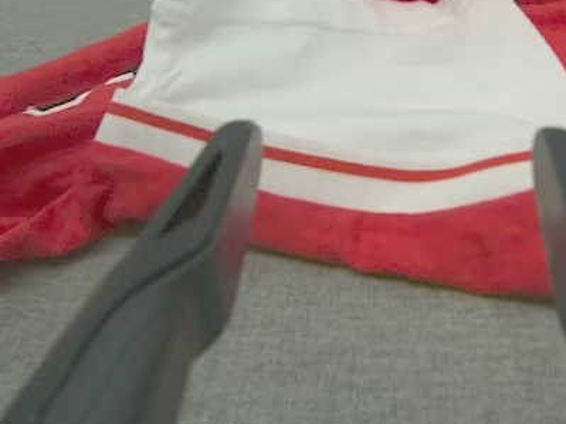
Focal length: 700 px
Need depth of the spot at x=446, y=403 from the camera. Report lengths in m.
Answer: 0.162 m.
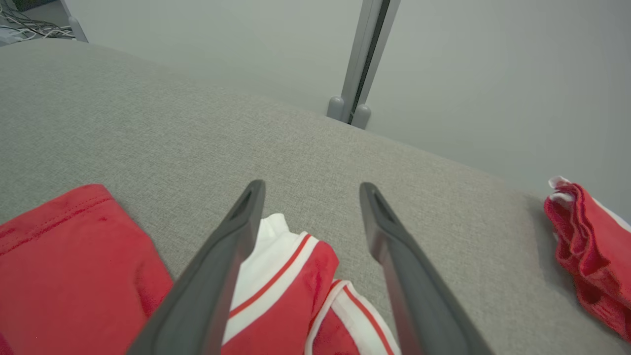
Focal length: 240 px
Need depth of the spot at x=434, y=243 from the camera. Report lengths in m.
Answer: 0.218 m.
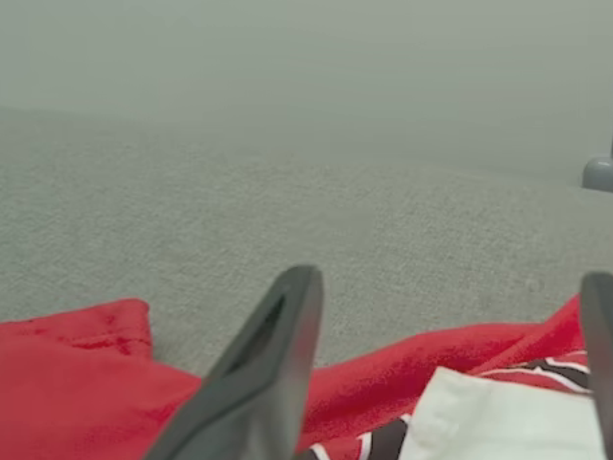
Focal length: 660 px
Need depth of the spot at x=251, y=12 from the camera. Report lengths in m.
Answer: 0.763 m.
